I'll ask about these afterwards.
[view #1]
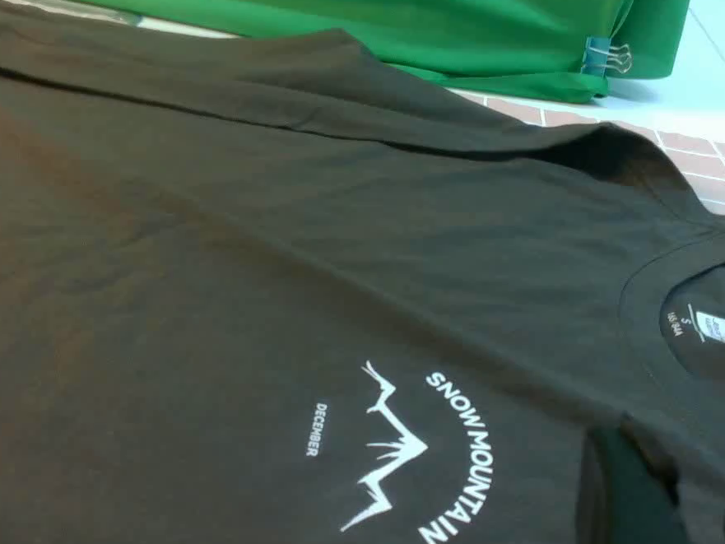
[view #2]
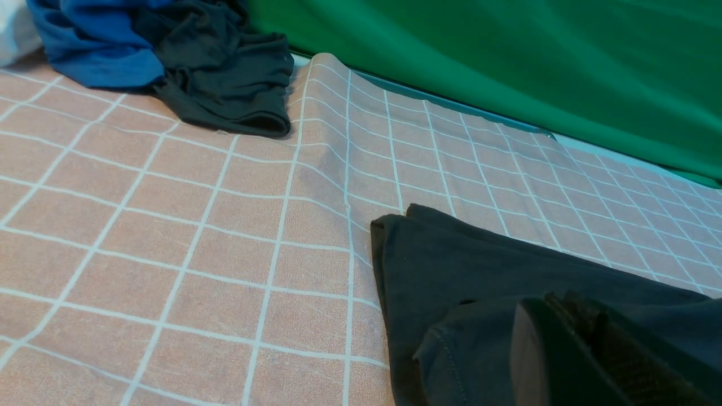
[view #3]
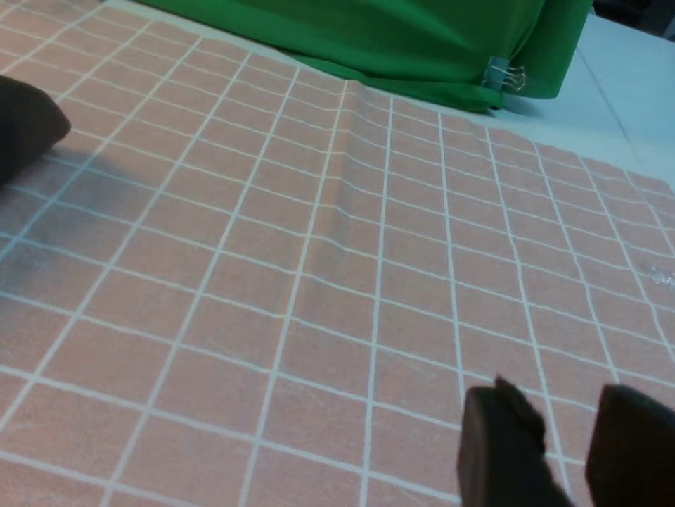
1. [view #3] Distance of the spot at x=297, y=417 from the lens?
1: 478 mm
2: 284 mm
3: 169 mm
2
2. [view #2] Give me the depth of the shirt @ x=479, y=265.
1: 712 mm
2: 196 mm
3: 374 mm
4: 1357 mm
3
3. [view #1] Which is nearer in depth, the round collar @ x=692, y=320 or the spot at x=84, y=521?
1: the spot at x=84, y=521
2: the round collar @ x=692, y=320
1
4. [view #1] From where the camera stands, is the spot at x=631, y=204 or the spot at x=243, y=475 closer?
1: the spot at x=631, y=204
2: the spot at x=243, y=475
2
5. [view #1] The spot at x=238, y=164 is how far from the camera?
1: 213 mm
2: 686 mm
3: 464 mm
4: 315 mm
3
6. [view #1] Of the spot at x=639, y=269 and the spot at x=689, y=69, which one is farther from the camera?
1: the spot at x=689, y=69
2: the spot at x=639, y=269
1
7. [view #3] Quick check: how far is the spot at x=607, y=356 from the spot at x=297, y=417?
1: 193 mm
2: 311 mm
1
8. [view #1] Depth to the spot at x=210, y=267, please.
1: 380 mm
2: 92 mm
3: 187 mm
1
